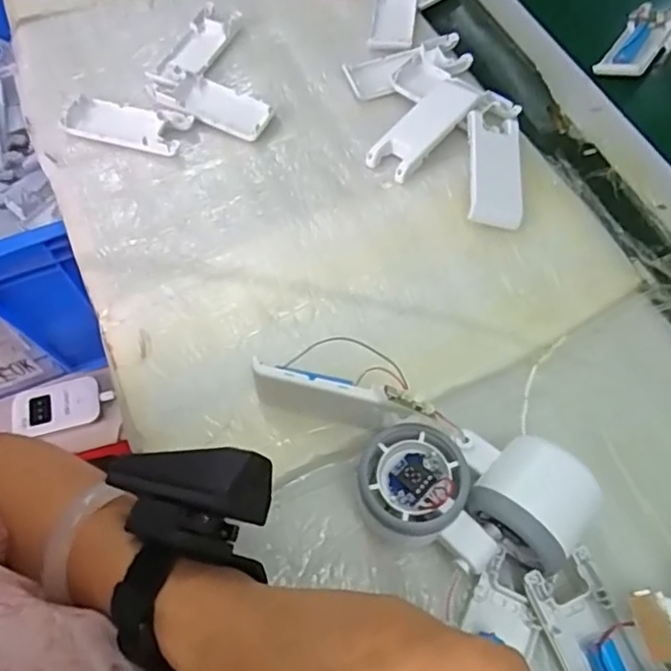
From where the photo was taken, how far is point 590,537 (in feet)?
1.165

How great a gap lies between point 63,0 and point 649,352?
0.621m

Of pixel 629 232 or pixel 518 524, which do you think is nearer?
pixel 518 524

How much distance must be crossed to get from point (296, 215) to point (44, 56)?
307mm

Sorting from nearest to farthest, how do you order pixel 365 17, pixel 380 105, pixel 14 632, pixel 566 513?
pixel 14 632 → pixel 566 513 → pixel 380 105 → pixel 365 17

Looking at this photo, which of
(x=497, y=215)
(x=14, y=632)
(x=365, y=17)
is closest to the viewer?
(x=14, y=632)

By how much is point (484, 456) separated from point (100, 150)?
387 mm

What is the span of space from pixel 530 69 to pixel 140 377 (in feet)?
1.346

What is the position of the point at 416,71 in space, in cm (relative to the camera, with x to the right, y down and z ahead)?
(6.9, -22.4, 51.9)

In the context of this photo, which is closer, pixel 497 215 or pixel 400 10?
pixel 497 215

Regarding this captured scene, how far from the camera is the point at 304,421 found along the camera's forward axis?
0.381 meters

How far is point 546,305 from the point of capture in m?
0.414

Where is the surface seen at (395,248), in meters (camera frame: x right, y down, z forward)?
(0.043, -0.063, 0.439)

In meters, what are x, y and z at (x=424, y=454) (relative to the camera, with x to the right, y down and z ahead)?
(0.048, 0.065, 0.332)

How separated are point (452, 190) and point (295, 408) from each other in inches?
8.08

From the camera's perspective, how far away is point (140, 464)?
27.2cm

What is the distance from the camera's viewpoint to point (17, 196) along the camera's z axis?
0.789 m

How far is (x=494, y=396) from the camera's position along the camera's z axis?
0.393 m

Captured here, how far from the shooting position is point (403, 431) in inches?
13.13

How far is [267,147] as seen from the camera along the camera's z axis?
0.500 m

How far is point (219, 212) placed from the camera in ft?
1.528

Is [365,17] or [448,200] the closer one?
[448,200]

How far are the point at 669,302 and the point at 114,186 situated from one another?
41.9 centimetres
